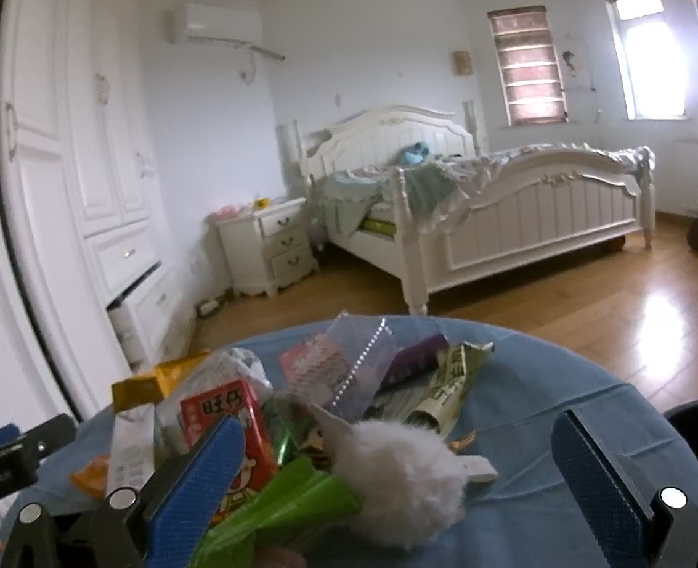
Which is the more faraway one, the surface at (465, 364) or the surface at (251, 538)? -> The surface at (465, 364)
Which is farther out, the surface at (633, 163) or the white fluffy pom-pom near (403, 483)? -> The surface at (633, 163)
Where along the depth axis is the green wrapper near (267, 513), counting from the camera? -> 15.0 cm
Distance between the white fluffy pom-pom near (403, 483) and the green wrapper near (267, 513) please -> 6.6 cm
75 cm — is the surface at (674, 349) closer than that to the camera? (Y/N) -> N
